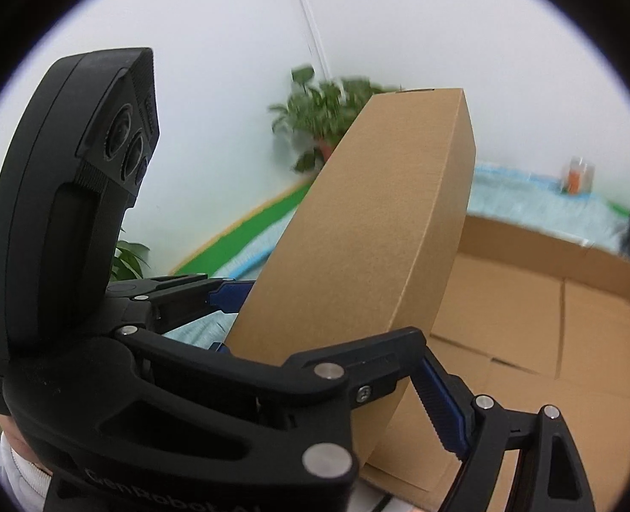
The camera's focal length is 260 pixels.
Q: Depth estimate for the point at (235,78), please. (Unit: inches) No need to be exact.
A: Approximately 26 inches.
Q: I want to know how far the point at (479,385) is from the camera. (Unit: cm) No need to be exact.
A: About 22 centimetres from the camera.
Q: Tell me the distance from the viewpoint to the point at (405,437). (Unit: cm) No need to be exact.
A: Close to 19 centimetres.
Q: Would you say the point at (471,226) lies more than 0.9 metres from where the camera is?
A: nope
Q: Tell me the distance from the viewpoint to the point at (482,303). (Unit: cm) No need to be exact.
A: Its depth is about 31 centimetres.
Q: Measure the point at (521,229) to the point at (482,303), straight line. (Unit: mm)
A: About 134 millimetres, straight-line.
